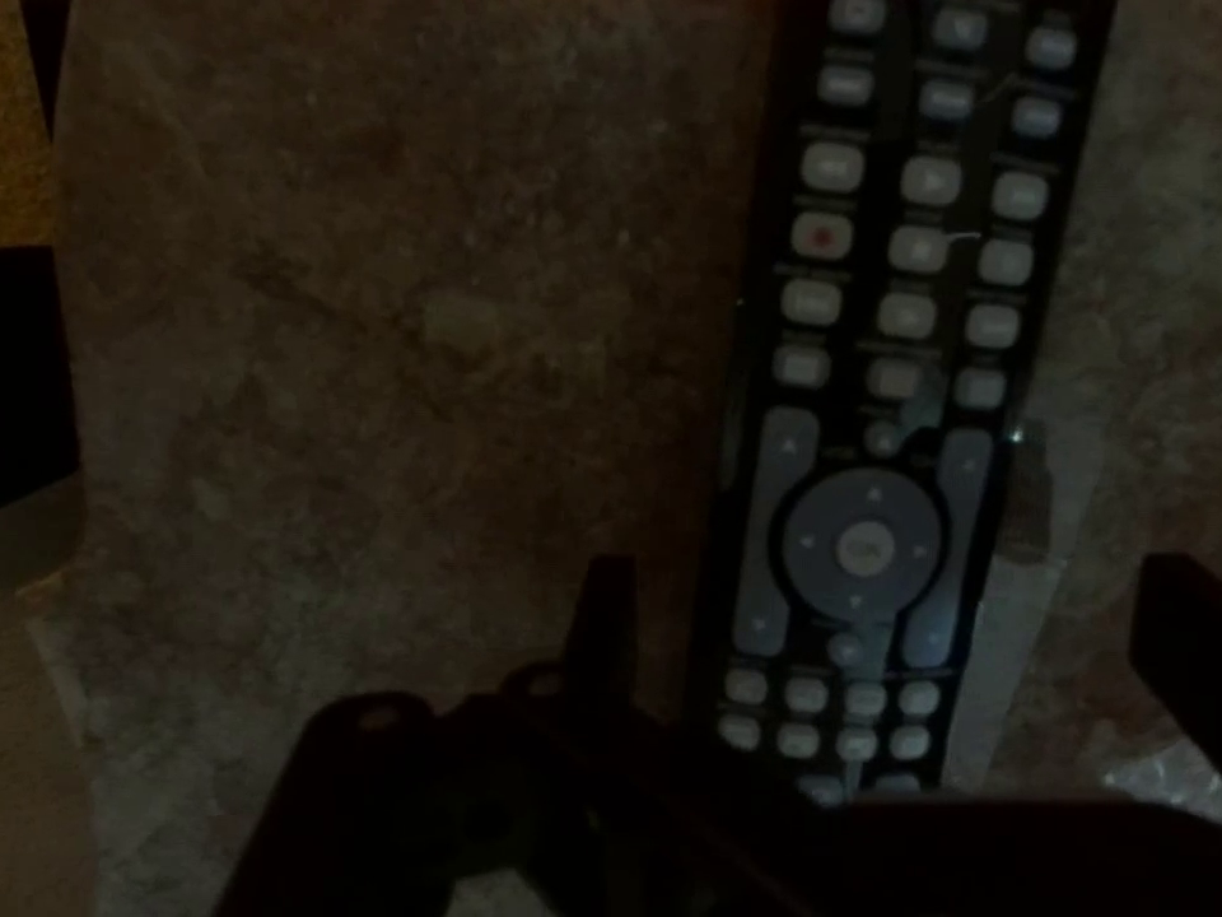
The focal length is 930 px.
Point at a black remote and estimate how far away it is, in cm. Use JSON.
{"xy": [928, 97], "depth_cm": 13.1}
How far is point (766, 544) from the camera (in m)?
0.147
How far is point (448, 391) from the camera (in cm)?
16.4
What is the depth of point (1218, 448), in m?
0.182
